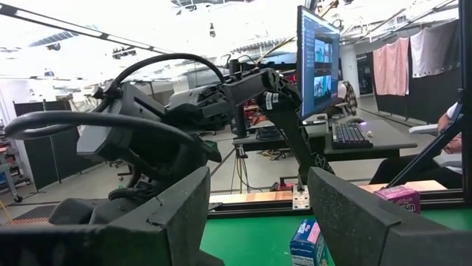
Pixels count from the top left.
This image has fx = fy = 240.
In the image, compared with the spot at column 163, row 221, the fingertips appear higher.
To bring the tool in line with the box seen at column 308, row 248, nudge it right.
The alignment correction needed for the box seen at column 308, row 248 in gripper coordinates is 10 cm to the right and 24 cm down.
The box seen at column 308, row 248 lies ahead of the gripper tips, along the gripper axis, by 19 cm.
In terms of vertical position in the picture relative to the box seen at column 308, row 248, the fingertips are further up.
